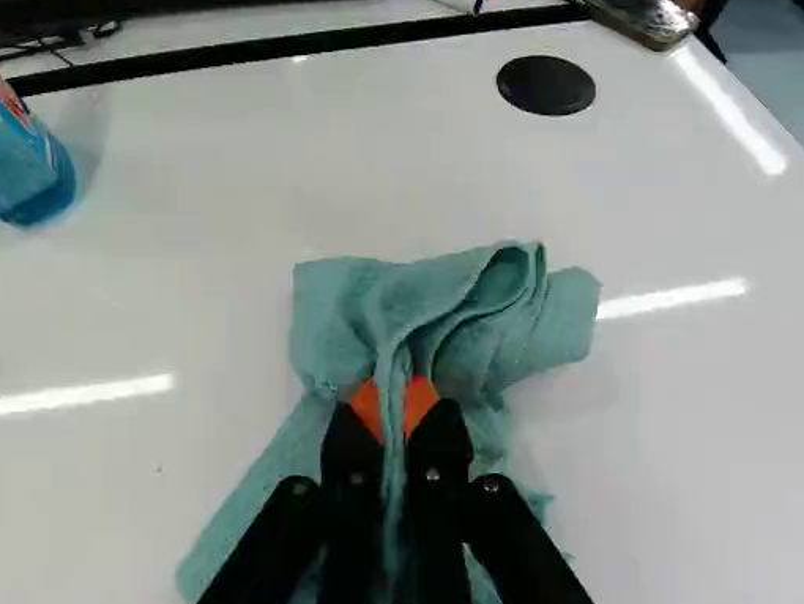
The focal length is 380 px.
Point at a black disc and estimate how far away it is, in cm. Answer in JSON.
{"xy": [546, 87], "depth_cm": 34.4}
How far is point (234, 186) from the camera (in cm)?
29.3
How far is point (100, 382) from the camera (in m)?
0.223
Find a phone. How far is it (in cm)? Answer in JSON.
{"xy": [621, 0], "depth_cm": 38.7}
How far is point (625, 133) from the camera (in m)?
0.319
